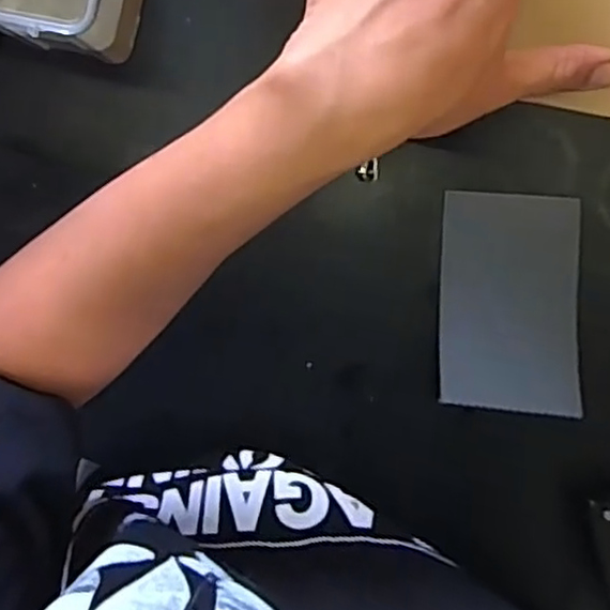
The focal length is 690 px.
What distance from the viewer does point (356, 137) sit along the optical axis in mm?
265

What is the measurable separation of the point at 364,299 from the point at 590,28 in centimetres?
31.1

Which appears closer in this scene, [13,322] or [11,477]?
[11,477]

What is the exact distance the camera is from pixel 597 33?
335mm

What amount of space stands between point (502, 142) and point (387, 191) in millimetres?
95

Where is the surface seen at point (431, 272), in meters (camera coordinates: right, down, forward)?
(0.098, -0.033, 0.605)

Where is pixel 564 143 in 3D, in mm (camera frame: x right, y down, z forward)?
(197, -131, 575)

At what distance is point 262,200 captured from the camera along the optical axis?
0.277 metres

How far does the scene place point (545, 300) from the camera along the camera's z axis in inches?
23.67

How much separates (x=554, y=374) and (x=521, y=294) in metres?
0.062

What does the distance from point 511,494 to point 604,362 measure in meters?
0.126

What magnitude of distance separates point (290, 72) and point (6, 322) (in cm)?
17.9

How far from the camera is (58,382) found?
341 mm

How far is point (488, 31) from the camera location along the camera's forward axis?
11.03 inches

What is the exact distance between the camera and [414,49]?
0.851ft

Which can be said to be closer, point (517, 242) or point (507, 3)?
point (507, 3)

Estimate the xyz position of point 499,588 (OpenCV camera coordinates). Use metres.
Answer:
(0.138, 0.205, 0.645)

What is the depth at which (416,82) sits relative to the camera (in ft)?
0.860

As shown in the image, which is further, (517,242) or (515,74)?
(517,242)

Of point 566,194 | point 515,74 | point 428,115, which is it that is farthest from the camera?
point 566,194

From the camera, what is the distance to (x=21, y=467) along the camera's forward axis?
0.287 meters

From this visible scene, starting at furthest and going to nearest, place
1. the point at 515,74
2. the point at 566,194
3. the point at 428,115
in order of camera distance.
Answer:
the point at 566,194
the point at 515,74
the point at 428,115

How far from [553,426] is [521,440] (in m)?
0.026
